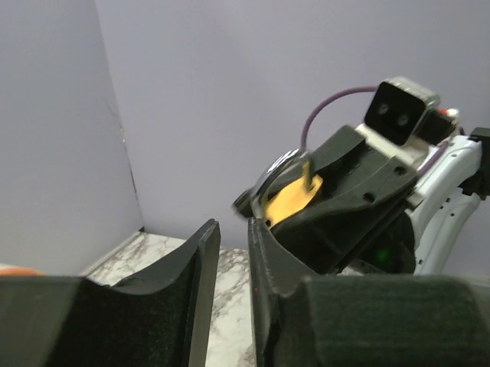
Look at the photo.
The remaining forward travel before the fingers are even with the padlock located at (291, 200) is 1.8 cm.
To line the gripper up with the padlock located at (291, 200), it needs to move 3.1 cm to the right.
